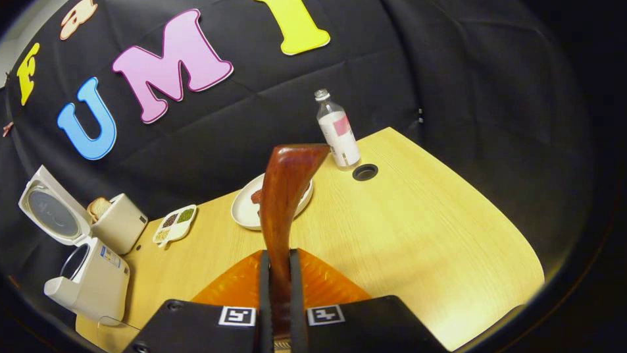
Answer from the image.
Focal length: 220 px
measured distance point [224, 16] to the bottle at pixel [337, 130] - 51.2 cm.
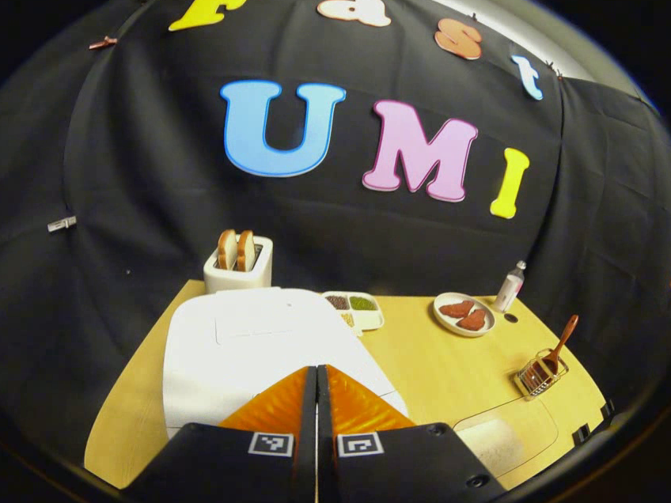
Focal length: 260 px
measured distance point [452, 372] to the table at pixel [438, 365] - 3.8 cm.
